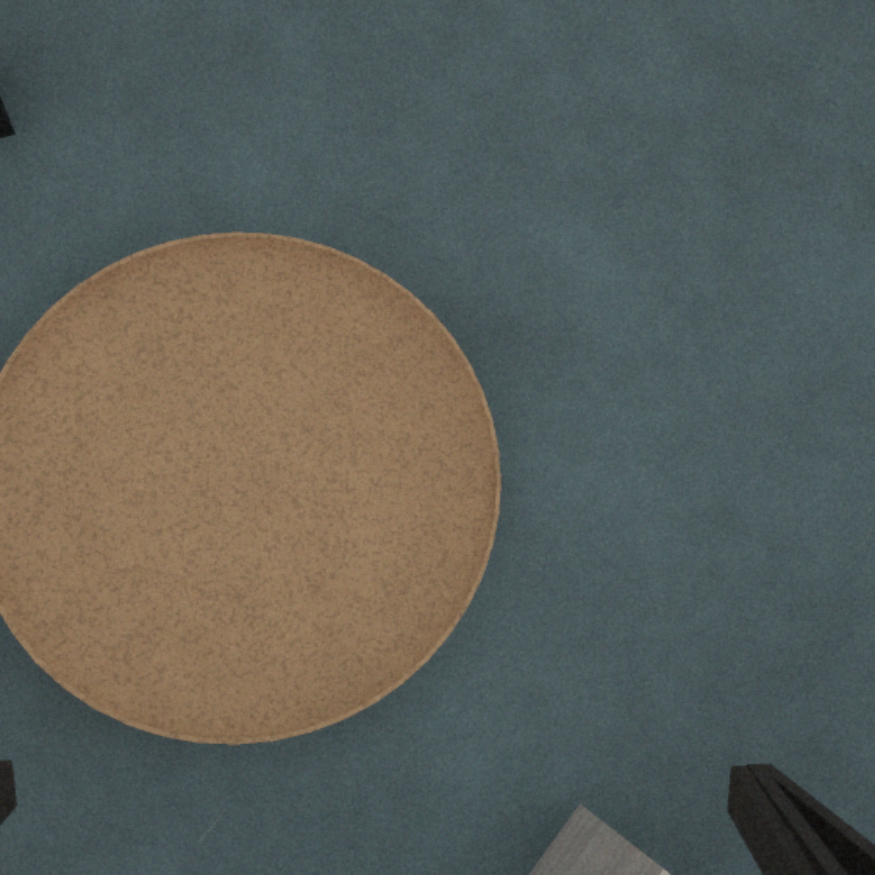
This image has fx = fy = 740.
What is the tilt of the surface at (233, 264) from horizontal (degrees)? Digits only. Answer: 26
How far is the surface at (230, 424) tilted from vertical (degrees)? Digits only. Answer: 90
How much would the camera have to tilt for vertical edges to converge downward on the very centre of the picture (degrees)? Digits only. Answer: 15
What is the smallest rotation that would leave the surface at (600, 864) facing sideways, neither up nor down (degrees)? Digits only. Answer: 0
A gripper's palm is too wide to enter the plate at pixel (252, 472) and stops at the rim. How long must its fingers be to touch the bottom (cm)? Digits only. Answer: 1.3
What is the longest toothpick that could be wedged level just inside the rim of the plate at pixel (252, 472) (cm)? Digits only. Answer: 15.6
